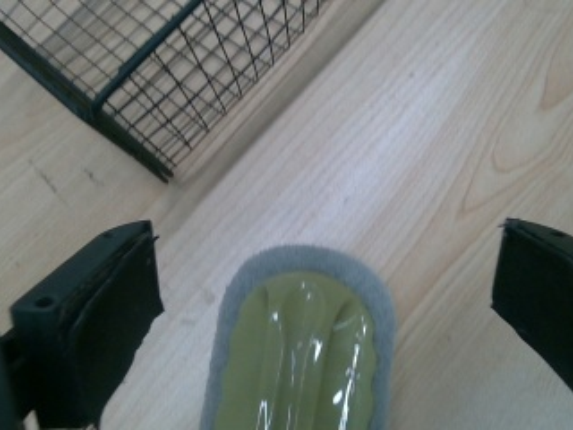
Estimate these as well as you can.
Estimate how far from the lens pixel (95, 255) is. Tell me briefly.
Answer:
Depth: 73 millimetres.
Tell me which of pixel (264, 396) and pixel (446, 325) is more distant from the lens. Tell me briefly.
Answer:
Farther: pixel (446, 325)
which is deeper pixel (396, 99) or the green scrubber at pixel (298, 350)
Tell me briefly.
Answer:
Pixel (396, 99), I'd say.
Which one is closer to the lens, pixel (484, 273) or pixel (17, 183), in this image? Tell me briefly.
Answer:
Pixel (484, 273) is closest.
